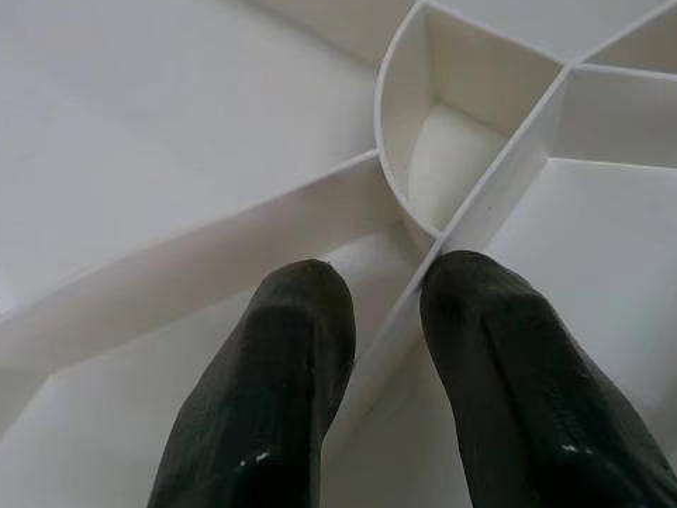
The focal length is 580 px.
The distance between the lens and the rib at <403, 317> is 98mm.
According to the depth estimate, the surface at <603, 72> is 105mm from the camera.
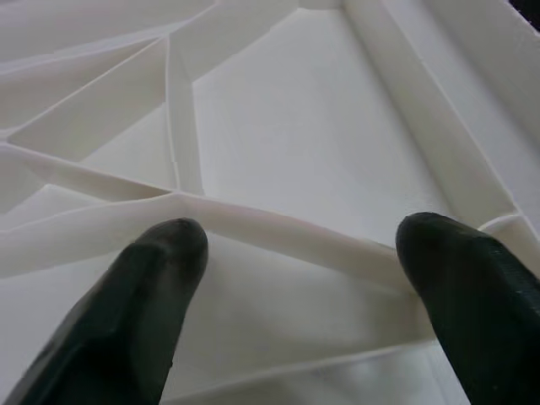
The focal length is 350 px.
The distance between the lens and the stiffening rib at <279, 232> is 111mm.
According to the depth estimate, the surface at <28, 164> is 133mm from the camera.
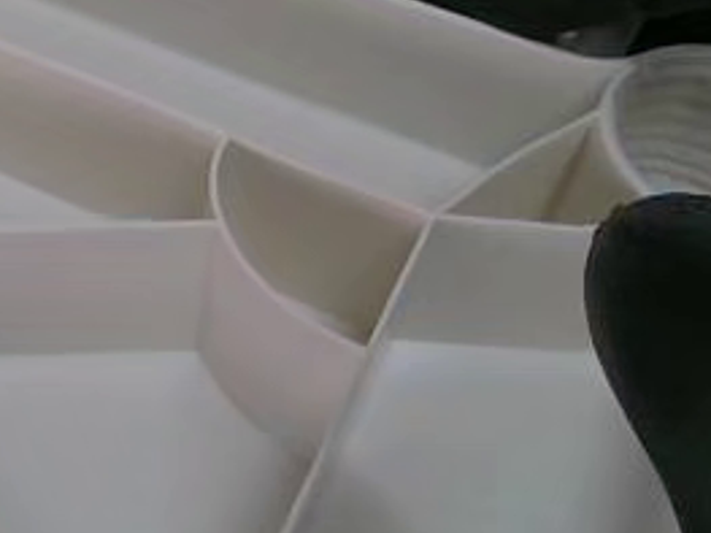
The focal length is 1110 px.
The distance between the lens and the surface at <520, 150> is 196mm.
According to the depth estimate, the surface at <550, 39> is 210mm from the camera.
